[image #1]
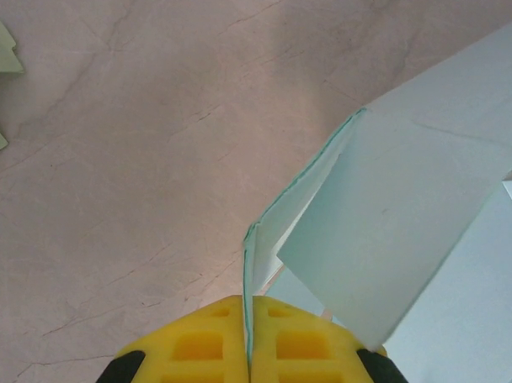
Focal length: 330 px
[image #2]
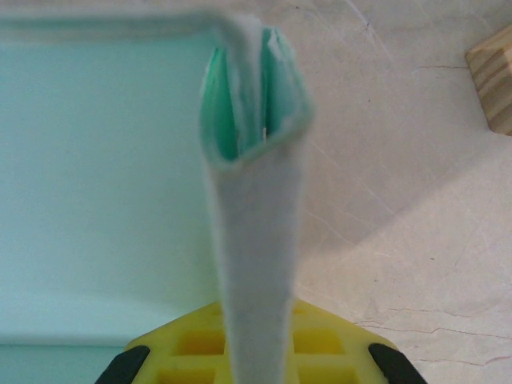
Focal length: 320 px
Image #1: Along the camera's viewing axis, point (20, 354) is 18.2 cm out.
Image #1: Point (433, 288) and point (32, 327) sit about 23.9 cm from each other.
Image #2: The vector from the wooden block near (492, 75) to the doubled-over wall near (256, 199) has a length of 7.7 cm.
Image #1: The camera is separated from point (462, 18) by 22.7 cm.
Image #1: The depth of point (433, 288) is 20.6 cm.
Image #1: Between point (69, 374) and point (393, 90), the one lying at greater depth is point (393, 90).
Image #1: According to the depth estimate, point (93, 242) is 19.0 cm from the camera.
